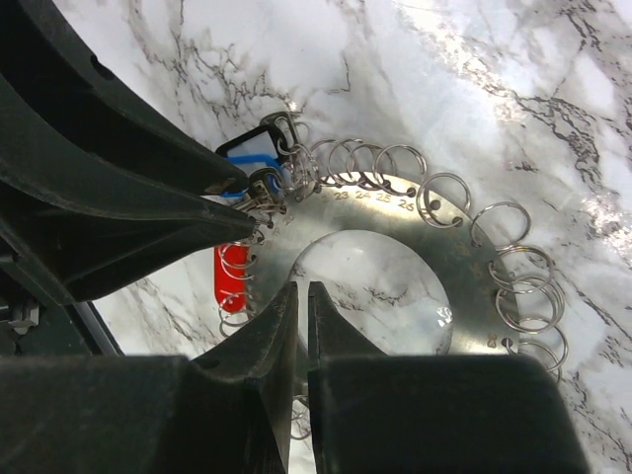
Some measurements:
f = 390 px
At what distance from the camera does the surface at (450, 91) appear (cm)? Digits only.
15.9
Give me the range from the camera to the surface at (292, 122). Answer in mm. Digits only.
192
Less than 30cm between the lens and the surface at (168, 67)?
yes
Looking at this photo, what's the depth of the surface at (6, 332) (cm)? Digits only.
34.8
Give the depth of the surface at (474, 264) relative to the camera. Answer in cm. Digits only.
16.7
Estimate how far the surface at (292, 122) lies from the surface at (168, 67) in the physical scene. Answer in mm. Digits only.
89
